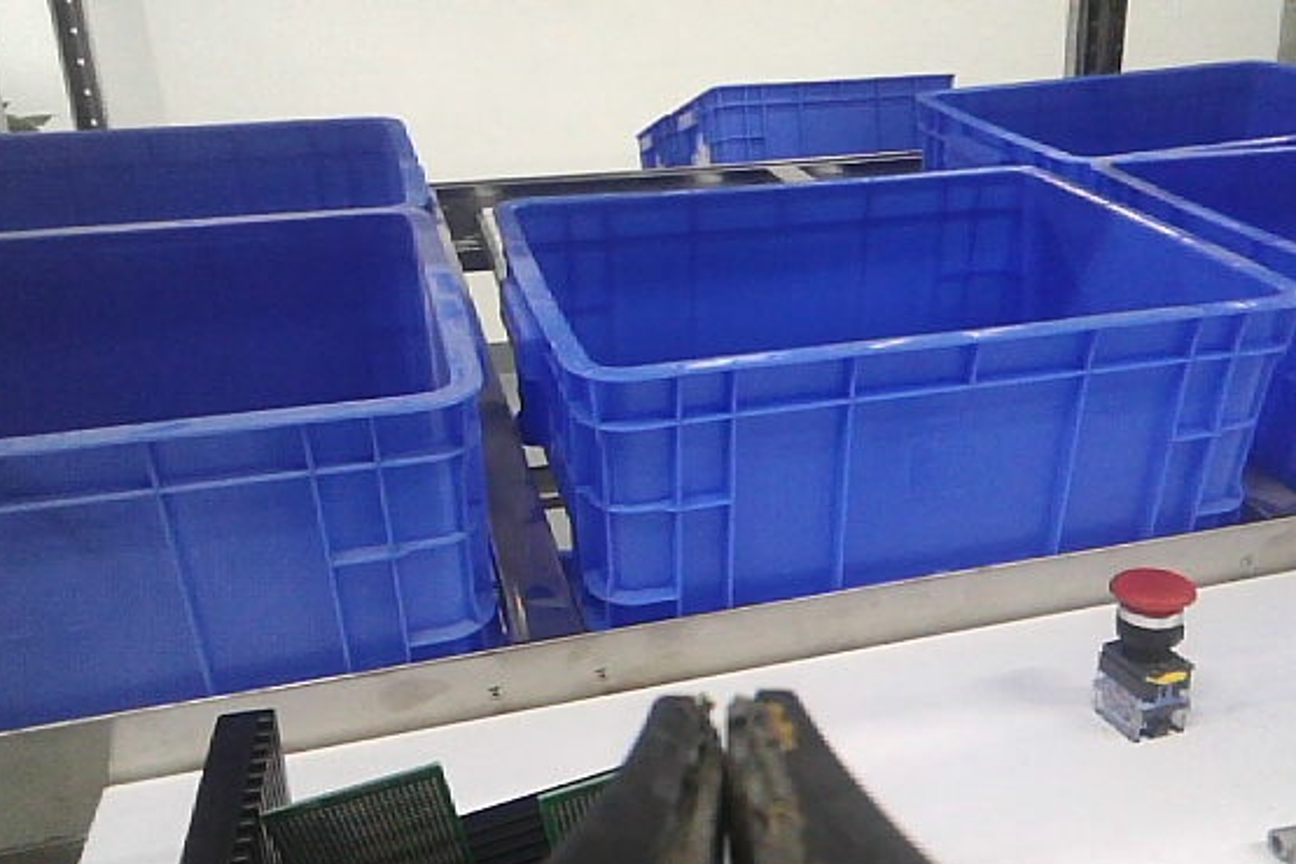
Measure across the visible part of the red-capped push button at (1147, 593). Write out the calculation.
True size ≈ 3.8 cm
Endpoints: (1115, 593), (1196, 593)
Size in the image = 1196 − 1115 = 81 px
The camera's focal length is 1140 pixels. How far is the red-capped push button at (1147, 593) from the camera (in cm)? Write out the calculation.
Depth = focal length × true size / size in the image = 1140 × 3.8 / 81 = 53.5 cm
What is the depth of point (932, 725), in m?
0.578
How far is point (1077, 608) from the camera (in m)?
0.691
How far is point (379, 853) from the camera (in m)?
0.405
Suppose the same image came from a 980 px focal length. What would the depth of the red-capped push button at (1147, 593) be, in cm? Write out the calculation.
Depth = focal length × true size / size in the image = 980 × 3.8 / 81 = 46.0 cm
